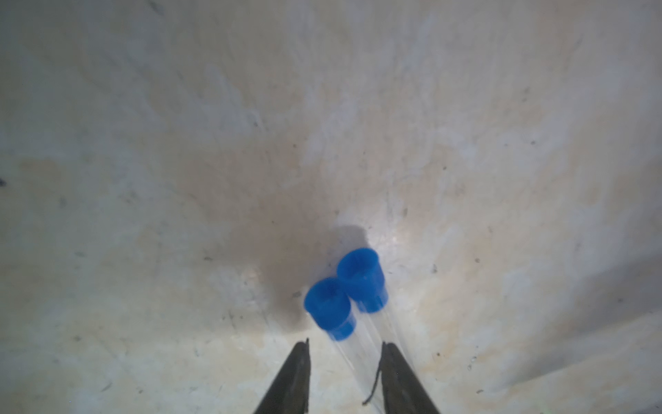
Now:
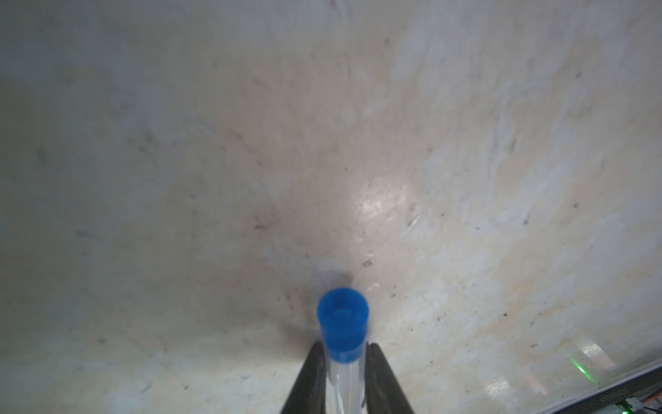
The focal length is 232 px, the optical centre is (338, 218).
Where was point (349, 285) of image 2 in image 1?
[282, 311]
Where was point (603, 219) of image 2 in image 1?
[509, 274]
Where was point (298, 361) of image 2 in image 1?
[242, 377]
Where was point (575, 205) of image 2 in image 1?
[477, 260]
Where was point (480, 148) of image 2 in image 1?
[377, 212]
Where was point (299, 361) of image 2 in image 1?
[242, 378]
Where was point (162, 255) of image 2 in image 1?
[133, 274]
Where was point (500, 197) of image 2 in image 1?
[404, 250]
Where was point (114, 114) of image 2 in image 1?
[112, 180]
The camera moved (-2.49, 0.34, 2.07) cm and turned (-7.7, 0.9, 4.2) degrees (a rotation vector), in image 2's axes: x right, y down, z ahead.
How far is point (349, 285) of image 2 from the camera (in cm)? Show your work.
Match in image 1: (282, 311)
Lens distortion: small
Without the rotation = (282, 311) rotated by (7.7, -0.9, -4.2) degrees = (286, 281)
Shift in x = 286 - 349 = -63 px
Pixels from centre = 286 - 338 = -52 px
Depth = (focal length * move right - pixels from centre * move ahead) / shift = (232 * (-2.49) - (-52) * 2.07) / (-63) = (-577.68 - (-107.64)) / (-63) = -470.04 / (-63) = 7.5 cm
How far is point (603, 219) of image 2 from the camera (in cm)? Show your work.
Match in image 1: (509, 274)
Lens distortion: small
Without the rotation = (509, 274) rotated by (7.7, -0.9, -4.2) degrees = (503, 229)
Shift in x = 503 - 603 = -100 px
Pixels from centre = 503 - 338 = 165 px
Depth = (focal length * move right - pixels from centre * move ahead) / shift = (232 * (-2.49) - 165 * 2.07) / (-100) = (-577.68 - 341.55) / (-100) = -919.23 / (-100) = 9.2 cm
